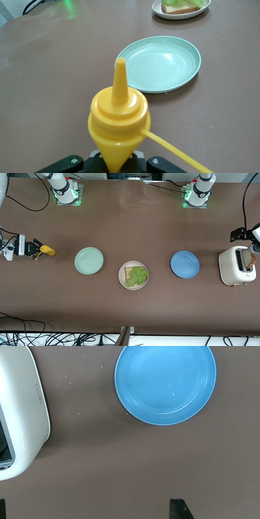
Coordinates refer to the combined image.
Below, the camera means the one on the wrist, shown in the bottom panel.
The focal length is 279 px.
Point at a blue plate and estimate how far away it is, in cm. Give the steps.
Location: (165, 375)
Edge pixels: (114, 375), (216, 375)
Apparent size = 216 − 114 = 102 px
Actual size ≈ 19.9 cm
Distance from the camera = focal length × actual size / apparent size = 279 × 19.9 / 102 = 54.4 cm
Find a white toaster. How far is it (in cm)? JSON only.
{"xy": [21, 379], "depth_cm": 45.0}
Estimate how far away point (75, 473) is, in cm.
61.9
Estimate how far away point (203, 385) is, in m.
0.551
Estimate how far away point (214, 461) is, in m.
0.609
